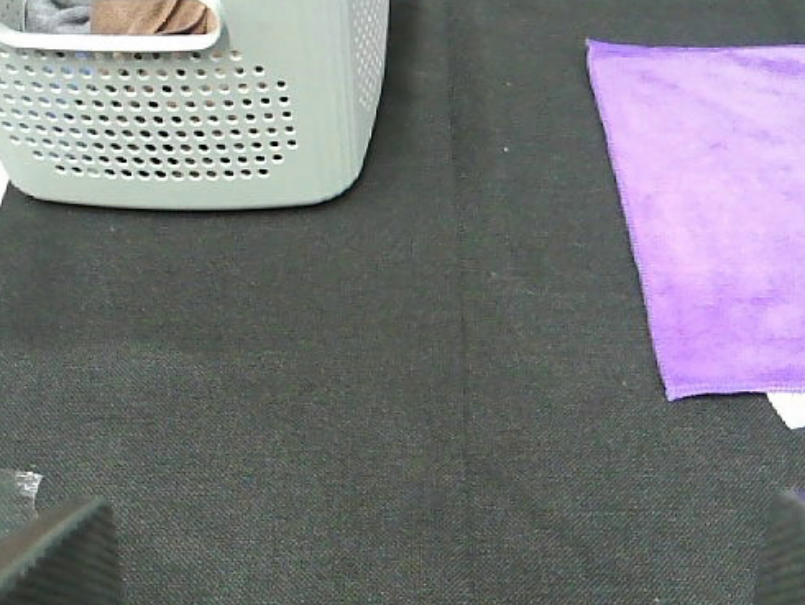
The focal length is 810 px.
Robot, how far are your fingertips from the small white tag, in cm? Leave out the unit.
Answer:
36.2
